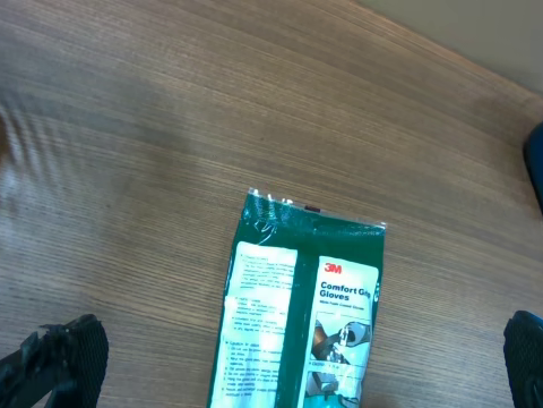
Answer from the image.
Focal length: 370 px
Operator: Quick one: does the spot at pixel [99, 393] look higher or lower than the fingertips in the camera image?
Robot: lower
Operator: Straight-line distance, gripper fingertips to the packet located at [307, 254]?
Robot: 8.8 inches
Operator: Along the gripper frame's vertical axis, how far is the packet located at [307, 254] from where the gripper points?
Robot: down by 4.2 inches
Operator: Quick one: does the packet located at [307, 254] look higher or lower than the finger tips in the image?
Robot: higher
